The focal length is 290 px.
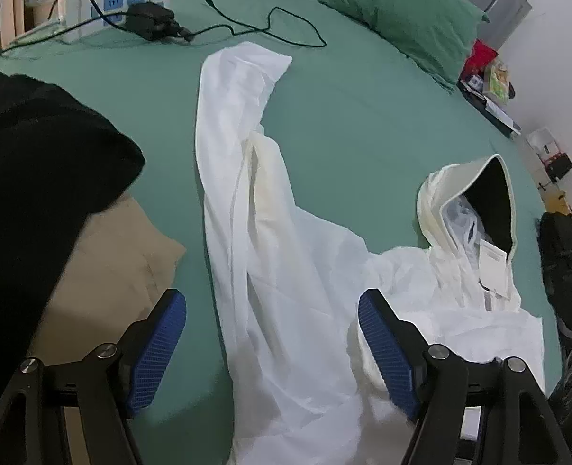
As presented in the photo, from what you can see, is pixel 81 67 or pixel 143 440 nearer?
pixel 143 440

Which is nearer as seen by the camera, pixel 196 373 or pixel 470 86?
pixel 196 373

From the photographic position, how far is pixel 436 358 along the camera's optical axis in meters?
0.075

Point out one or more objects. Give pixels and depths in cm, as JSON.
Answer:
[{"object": "outstretched sleeve", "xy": [238, 95], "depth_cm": 29.2}]

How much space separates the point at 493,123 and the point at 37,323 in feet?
4.640

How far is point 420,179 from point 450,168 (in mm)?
55

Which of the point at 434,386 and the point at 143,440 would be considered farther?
the point at 143,440

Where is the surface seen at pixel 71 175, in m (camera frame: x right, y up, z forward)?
(-0.099, 0.025, 0.107)

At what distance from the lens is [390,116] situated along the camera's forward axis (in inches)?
17.96

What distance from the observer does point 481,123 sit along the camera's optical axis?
0.846 metres

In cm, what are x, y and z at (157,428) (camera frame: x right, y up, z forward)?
(-7.6, -12.2, 13.6)

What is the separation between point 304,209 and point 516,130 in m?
1.308

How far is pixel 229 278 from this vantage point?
19.6 centimetres

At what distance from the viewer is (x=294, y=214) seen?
229 millimetres

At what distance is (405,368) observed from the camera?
0.074 meters

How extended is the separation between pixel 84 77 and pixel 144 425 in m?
0.326

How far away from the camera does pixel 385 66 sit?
614 millimetres

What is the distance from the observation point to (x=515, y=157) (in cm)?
90.5
